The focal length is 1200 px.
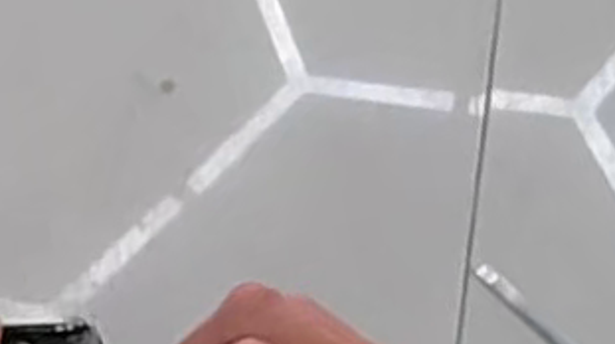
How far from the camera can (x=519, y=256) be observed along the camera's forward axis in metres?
0.854

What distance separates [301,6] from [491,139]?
193 mm

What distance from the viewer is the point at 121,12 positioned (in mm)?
993

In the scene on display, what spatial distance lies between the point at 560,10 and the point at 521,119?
18.4 centimetres

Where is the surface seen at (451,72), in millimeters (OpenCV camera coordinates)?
(112, -78, 932)

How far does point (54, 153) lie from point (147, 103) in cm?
7.8

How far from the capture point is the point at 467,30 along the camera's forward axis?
3.096 ft

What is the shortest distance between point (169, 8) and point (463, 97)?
25.4cm

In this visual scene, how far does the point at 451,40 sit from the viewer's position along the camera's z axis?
37.00 inches

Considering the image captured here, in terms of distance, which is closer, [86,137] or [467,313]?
[467,313]

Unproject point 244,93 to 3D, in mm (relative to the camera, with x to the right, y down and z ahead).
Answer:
(-48, -60, 927)

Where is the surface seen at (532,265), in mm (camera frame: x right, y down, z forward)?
(160, 67, 851)

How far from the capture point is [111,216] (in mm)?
911

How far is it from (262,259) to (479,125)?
19.2 cm

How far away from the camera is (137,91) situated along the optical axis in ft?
3.117

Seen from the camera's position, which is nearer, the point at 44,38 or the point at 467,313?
the point at 467,313

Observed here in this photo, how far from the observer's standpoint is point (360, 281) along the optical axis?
837mm

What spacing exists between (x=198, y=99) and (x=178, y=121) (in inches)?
0.88

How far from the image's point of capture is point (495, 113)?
89.0 centimetres

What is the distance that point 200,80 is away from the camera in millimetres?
940
